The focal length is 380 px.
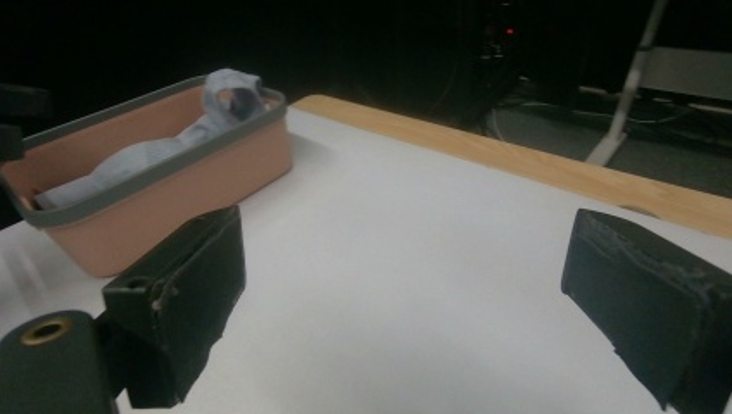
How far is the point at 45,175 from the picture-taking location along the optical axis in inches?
16.54

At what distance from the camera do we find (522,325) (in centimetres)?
27.2

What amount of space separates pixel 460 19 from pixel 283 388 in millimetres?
1447

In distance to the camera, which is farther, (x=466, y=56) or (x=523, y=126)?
(x=523, y=126)

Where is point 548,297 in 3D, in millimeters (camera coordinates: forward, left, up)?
(288, -141, -70)

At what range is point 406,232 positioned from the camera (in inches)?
14.22

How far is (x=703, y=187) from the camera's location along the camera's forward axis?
4.281 ft

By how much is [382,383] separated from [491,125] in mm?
1731

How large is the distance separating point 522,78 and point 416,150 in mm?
1863

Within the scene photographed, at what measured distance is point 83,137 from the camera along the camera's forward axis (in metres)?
0.437

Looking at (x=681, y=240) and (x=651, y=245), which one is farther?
(x=681, y=240)

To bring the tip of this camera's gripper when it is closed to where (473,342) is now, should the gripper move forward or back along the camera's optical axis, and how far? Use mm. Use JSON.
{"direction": "forward", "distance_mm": 153}

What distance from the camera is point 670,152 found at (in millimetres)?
1475

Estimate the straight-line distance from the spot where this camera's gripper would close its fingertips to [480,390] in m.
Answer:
0.181

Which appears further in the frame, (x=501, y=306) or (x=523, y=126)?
(x=523, y=126)

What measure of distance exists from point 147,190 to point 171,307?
0.316 metres

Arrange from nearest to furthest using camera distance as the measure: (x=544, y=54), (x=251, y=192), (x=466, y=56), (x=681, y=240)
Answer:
(x=681, y=240) < (x=251, y=192) < (x=466, y=56) < (x=544, y=54)

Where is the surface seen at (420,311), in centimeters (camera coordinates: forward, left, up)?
(29.1, -4.2, -8.1)

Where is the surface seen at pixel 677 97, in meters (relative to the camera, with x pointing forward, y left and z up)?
(1.660, -1.391, 0.486)

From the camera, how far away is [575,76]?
1525mm

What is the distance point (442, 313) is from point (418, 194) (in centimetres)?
15.2

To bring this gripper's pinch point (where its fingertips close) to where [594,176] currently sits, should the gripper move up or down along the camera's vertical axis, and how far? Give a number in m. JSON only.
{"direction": "up", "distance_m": 0.041}

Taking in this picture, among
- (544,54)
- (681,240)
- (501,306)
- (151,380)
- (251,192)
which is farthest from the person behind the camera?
(544,54)

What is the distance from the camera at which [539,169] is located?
17.78 inches

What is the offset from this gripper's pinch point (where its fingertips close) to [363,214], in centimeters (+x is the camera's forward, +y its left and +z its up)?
(27.5, 1.1, -0.2)

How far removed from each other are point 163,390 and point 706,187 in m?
1.748

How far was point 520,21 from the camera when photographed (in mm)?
1755
